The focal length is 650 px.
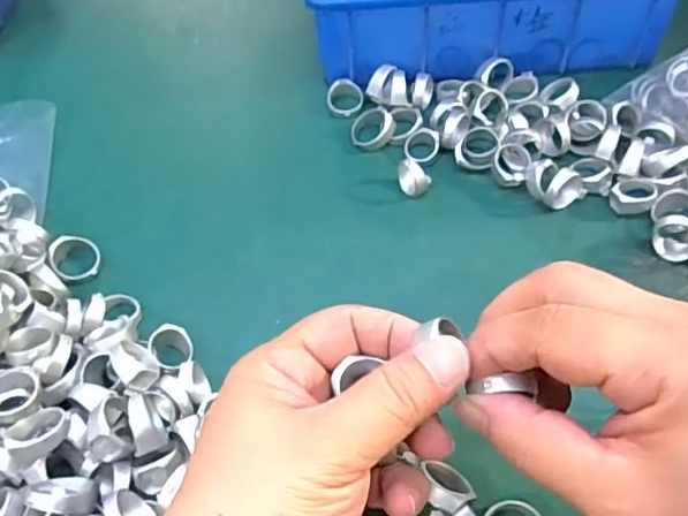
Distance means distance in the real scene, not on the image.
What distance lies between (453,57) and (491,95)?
0.132 feet

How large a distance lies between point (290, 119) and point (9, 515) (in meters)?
0.273

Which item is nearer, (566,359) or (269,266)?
(566,359)

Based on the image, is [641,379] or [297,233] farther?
[297,233]

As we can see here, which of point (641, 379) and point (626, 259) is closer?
point (641, 379)

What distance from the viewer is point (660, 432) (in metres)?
0.175

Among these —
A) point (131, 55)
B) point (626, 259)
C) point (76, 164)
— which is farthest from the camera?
point (131, 55)

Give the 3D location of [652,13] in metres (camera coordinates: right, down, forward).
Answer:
(0.190, -0.151, 0.399)

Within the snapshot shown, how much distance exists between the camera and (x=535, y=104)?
15.85 inches

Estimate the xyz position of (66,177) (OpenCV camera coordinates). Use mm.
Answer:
(-171, -49, 398)

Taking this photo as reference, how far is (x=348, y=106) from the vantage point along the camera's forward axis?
16.61 inches

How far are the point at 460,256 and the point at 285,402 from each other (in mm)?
176

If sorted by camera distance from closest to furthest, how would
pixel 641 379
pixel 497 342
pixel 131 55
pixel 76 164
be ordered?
pixel 641 379 < pixel 497 342 < pixel 76 164 < pixel 131 55

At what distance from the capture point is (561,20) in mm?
403

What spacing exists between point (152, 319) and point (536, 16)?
0.291 metres

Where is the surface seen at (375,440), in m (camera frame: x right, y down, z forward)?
(0.009, 0.053, 0.189)

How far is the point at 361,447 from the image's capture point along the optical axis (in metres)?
0.187

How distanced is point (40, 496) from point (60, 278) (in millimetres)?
131

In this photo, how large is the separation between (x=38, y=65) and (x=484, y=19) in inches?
12.39

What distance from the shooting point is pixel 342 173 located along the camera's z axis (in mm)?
391

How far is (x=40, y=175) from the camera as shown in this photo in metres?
0.397

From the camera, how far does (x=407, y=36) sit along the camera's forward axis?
40.4 centimetres

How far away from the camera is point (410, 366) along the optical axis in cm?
19.9
